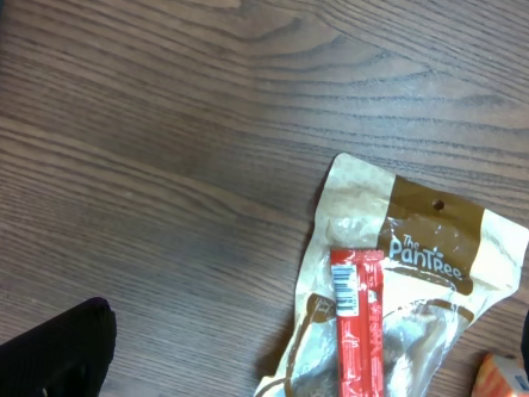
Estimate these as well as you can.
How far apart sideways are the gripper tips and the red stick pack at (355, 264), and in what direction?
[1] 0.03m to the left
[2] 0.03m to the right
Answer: 2
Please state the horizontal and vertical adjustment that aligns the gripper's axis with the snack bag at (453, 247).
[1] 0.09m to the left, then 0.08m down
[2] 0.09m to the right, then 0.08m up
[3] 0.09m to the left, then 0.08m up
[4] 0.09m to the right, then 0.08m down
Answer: 4
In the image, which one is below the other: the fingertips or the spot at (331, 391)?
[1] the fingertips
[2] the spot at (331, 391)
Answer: 2
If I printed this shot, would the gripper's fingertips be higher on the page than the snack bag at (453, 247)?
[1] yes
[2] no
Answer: 2
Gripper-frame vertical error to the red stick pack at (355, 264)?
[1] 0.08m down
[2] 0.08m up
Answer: 1
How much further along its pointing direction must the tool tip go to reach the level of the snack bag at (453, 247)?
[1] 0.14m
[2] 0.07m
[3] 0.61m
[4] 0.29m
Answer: 1
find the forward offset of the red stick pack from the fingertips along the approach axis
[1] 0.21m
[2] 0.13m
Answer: 2
